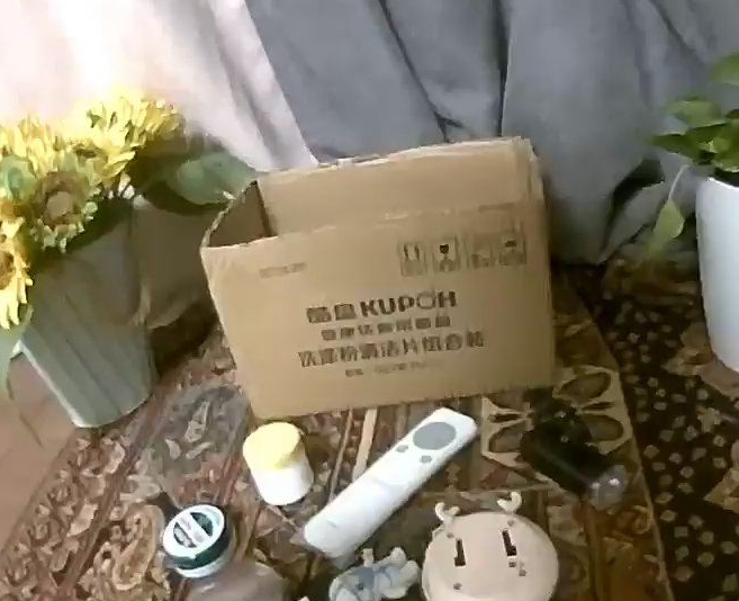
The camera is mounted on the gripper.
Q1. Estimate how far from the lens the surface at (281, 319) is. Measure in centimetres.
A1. Roughly 48.1 centimetres from the viewpoint.

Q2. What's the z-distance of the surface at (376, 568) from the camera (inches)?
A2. Looks like 14.0 inches.

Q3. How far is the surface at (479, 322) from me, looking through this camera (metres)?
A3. It's about 0.464 metres away.

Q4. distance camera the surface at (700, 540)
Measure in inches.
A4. About 13.1 inches from the camera.

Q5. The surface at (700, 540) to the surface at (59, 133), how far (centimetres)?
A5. Around 53.9 centimetres, point to point.

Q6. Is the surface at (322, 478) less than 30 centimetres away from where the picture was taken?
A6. No

